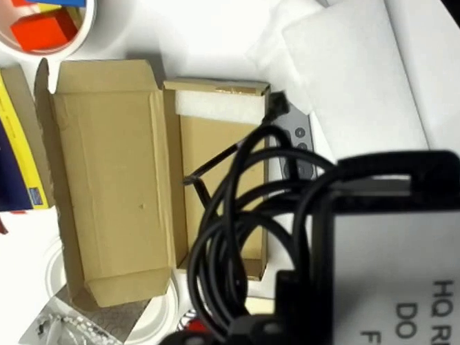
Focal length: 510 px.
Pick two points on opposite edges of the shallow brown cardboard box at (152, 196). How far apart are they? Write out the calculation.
Physical span ≈ 30.1 cm
Endpoints: (151, 69), (153, 296)
Apparent span = √((153 − 151)² + (296 − 69)²) = 227 px
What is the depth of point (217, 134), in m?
0.651
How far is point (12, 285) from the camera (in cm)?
82.7
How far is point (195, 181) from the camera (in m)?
0.665
